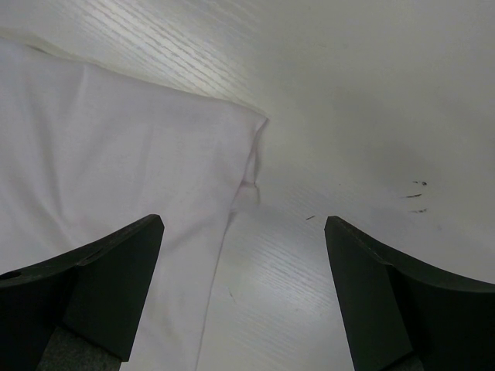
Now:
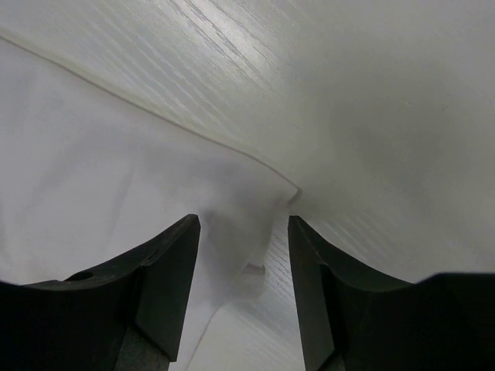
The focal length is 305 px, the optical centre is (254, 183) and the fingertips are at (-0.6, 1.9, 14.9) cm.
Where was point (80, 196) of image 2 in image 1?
[116, 156]
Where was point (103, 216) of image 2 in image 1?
[134, 167]
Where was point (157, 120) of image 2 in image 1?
[166, 90]
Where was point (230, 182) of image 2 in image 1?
[220, 122]
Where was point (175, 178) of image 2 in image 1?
[182, 127]
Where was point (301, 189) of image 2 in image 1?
[268, 119]
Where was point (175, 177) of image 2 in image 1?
[182, 127]
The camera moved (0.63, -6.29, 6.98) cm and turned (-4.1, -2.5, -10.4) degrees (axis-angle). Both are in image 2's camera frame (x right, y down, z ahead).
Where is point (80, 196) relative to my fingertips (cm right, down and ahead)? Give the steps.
Same point in image 1: (116, 156)
Lens distortion: small
With the camera's turn undone = (116, 156) rotated by (4.1, 2.5, 10.4) degrees = (139, 111)
Shift in y = 111 - 196 = -85 px
Pixels from centre = 111 - 183 = -72 px
Depth = (focal length * move down - pixels from centre * move ahead) / shift = (305 * (-6.29) - (-72) * 6.98) / (-85) = (-1918.45 - (-502.56)) / (-85) = -1415.89 / (-85) = 16.7 cm
Right of the camera ≈ -9.7 cm
Down from the camera ≈ 0.7 cm
Offset = (right, down, depth) - fingertips = (-9.7, 0.7, 16.7) - (-0.6, 1.9, 14.9) = (-9.1, -1.2, 1.8) cm
Is that point where the fingertips would close? no
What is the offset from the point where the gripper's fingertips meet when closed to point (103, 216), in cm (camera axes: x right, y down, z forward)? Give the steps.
Same point in image 1: (134, 167)
Lens distortion: small
With the camera's turn undone = (134, 167) rotated by (4.1, 2.5, 10.4) degrees = (155, 125)
Shift in y = 125 - 216 = -91 px
Pixels from centre = 125 - 183 = -58 px
Depth = (focal length * move down - pixels from centre * move ahead) / shift = (305 * (-6.29) - (-58) * 6.98) / (-91) = (-1918.45 - (-404.84)) / (-91) = -1513.61 / (-91) = 16.6 cm
Right of the camera = (x - centre x) * depth / focal length = (103 - 254) * 16.6 / 305 = -8.2 cm
Down from the camera = (y - centre y) * depth / focal length = (216 - 183) * 16.6 / 305 = 1.8 cm
Offset = (right, down, depth) - fingertips = (-8.2, 1.8, 16.6) - (-0.6, 1.9, 14.9) = (-7.6, -0.1, 1.7) cm
Is that point where the fingertips would close? no
